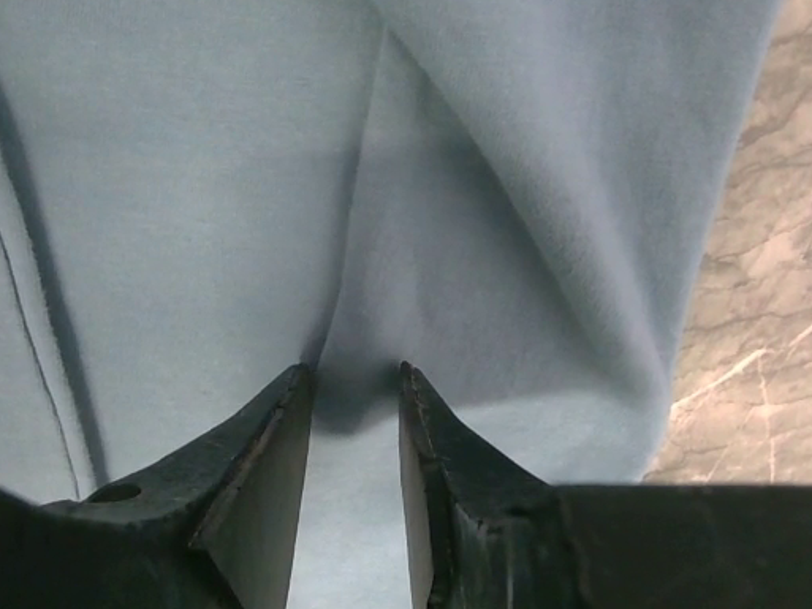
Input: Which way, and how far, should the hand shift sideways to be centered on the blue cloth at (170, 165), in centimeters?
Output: Estimate: 3.7cm left.
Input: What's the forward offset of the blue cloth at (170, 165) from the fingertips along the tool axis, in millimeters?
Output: The blue cloth at (170, 165) is 22mm ahead.
